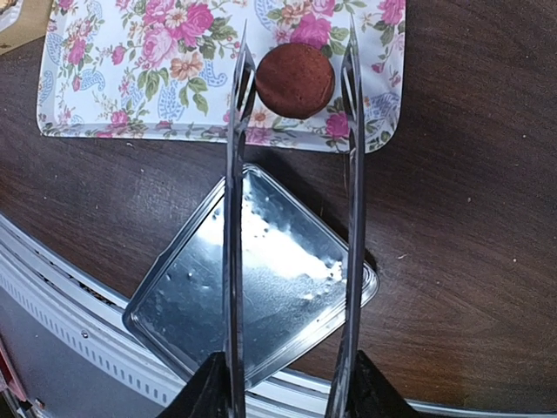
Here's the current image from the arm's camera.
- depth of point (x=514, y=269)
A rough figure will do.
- It's about 16 cm away.
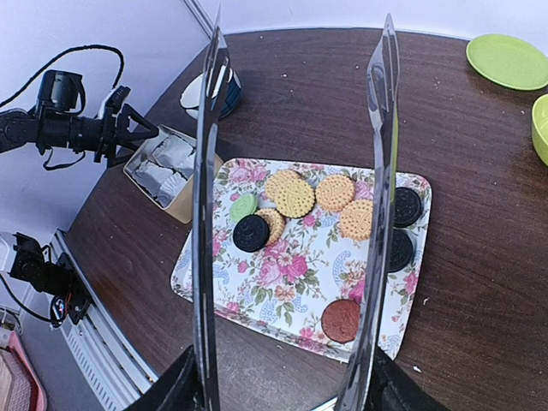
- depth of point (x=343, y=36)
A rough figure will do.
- It's about 52 cm away.
